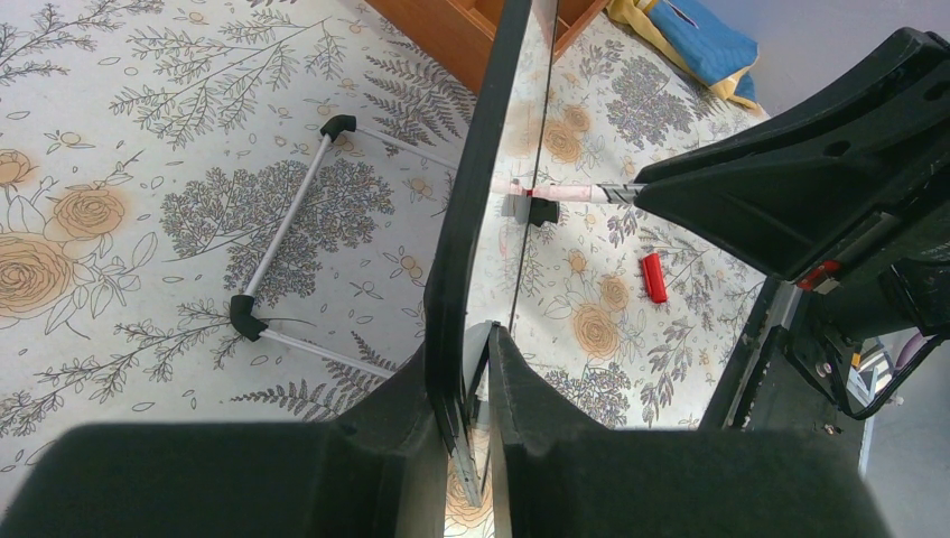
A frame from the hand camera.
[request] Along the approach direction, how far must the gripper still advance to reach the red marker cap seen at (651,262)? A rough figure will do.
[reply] 18 centimeters.
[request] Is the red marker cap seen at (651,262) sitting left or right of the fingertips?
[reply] Should be right.
